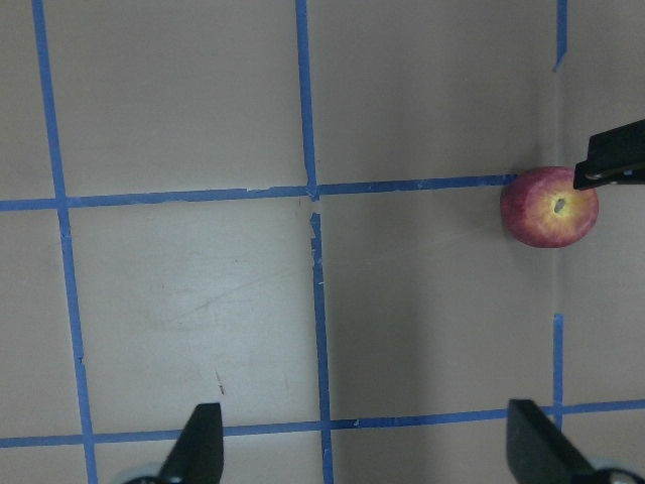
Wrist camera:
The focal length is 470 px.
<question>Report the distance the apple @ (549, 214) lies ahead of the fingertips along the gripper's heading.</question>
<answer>24.3 centimeters</answer>
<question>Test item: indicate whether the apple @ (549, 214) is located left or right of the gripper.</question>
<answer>right</answer>
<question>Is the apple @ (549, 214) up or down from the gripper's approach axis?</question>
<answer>up</answer>
